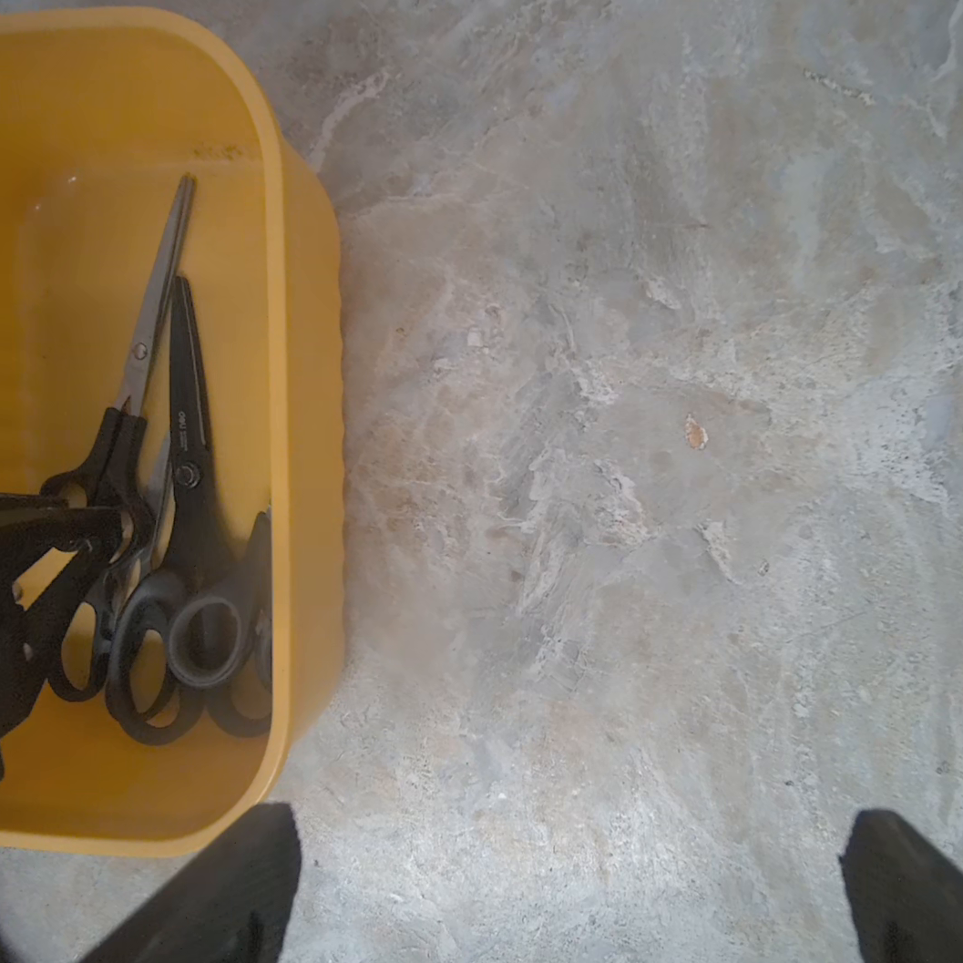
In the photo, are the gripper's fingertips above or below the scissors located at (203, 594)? Below.
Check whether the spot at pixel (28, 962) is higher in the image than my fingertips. No.
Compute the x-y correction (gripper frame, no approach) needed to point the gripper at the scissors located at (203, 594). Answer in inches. Left: 5.9 inches, then down: 2.4 inches.
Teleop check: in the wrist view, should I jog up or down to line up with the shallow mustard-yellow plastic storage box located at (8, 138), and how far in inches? Up: 3.7 inches.
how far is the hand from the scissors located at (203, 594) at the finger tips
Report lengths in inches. 8.4 inches.
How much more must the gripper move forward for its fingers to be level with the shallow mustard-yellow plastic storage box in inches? 7.7 inches.
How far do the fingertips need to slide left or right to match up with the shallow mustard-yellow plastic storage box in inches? Left: 8.3 inches.
